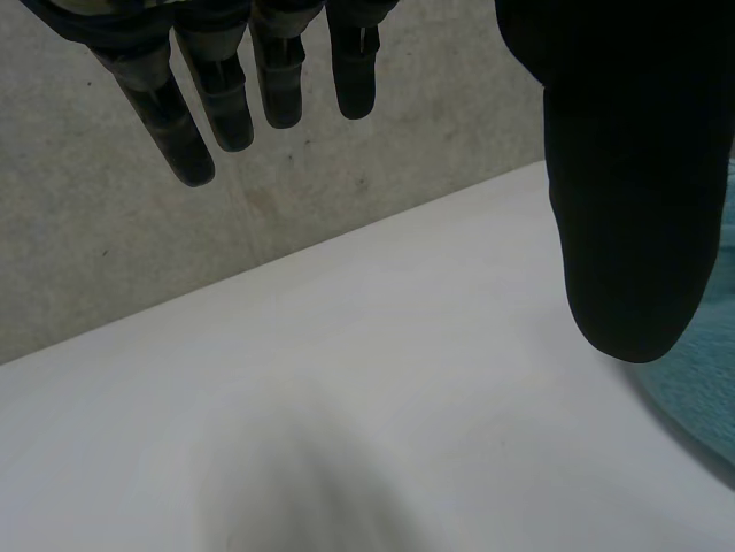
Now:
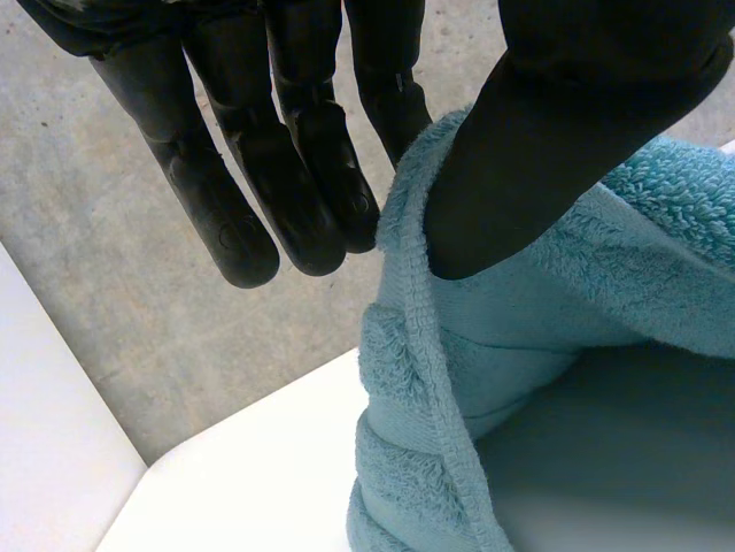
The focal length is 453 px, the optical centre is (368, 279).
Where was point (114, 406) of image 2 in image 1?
out of view
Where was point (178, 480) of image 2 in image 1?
out of view
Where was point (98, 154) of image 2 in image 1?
out of view
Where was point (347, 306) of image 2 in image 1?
[120, 276]
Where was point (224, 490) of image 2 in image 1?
out of view
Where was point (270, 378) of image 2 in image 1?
[22, 342]
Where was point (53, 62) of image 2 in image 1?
out of view
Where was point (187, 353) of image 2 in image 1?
out of view
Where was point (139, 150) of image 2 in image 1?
out of view
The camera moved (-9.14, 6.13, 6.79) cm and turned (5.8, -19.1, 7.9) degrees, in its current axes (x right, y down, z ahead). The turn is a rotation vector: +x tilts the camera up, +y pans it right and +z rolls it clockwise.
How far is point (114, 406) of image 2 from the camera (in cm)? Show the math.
Match in image 1: out of view, so can't triangulate
Depth ≈ 63.7 cm
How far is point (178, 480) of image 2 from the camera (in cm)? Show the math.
Match in image 1: out of view, so can't triangulate
Depth ≈ 52.6 cm
